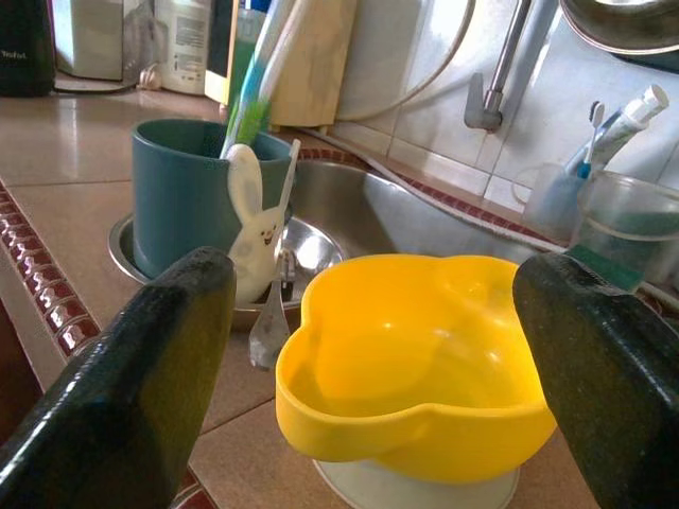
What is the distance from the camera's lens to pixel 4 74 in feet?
1.825

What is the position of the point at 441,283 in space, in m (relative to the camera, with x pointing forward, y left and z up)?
(0.224, -0.053, -0.018)

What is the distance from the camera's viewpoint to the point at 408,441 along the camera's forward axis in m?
0.125

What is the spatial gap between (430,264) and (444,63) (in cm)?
50.1

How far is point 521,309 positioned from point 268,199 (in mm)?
159

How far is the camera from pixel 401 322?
8.54 inches

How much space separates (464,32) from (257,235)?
0.470 meters

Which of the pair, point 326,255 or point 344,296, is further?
point 326,255

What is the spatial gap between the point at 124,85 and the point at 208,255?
2.949 feet

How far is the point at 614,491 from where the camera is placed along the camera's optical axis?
0.067 metres

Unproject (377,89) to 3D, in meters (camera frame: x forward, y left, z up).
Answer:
(0.745, -0.065, 0.278)

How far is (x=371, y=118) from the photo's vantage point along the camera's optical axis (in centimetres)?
76.1

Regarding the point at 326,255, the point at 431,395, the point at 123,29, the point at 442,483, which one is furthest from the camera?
the point at 123,29

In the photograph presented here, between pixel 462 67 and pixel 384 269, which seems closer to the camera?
pixel 384 269

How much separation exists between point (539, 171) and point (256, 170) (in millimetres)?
448

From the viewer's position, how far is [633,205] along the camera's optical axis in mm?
418

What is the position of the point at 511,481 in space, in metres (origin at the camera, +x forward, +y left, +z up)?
(0.182, -0.074, -0.100)

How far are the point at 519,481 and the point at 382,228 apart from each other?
50.5 centimetres

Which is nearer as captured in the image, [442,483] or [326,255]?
[442,483]

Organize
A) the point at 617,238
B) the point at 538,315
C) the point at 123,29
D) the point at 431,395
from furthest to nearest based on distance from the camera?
1. the point at 123,29
2. the point at 617,238
3. the point at 431,395
4. the point at 538,315

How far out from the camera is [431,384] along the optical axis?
0.200 meters

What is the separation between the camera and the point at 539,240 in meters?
0.498

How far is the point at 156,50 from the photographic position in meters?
0.853
